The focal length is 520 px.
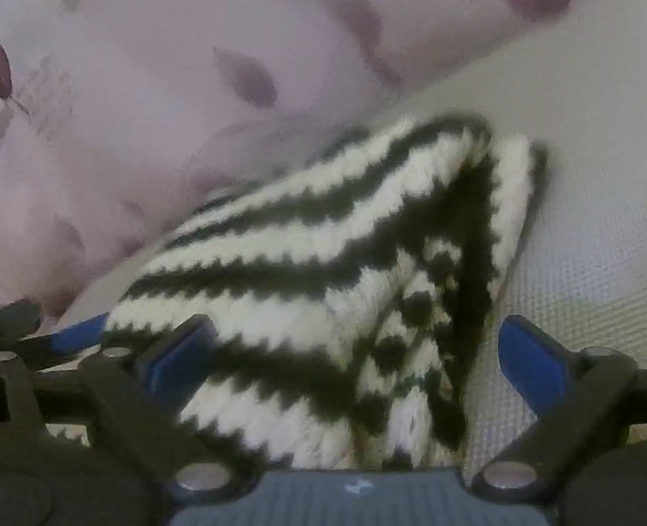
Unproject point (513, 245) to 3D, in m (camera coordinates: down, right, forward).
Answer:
(-0.005, 0.065, 0.171)

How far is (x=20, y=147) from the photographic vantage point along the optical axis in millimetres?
736

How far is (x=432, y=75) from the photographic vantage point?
44.9 centimetres

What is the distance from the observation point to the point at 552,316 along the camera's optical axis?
0.15 m

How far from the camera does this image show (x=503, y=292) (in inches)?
6.49

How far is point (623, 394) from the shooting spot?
0.07m

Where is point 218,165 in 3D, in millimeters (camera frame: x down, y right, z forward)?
(-116, -128, 623)

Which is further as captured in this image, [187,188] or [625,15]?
[187,188]

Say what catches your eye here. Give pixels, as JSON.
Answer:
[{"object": "knit", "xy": [294, 264]}]

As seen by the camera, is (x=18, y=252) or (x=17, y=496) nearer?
(x=17, y=496)

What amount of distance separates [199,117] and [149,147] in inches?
3.51

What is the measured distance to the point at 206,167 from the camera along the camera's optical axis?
0.63 m

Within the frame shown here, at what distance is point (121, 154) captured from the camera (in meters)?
0.64

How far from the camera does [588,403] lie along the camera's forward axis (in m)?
0.07

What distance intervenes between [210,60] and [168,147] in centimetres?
13.8

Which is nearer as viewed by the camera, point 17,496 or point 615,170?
point 17,496

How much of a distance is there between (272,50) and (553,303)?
427 millimetres

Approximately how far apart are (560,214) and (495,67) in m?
0.20
